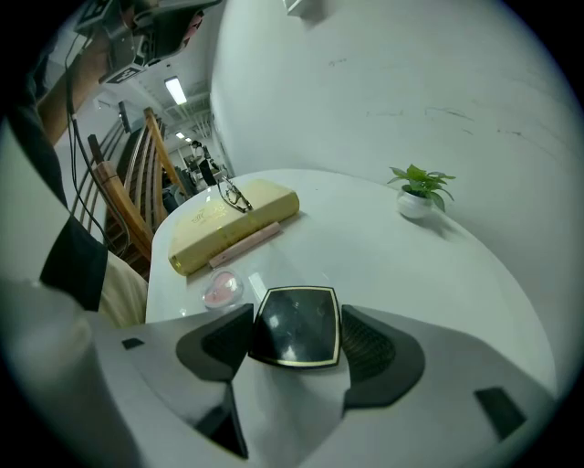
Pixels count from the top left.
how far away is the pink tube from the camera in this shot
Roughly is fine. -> 209 millimetres
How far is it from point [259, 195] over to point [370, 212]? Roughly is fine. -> 206 millimetres
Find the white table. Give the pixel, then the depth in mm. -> [366, 256], 162 millimetres
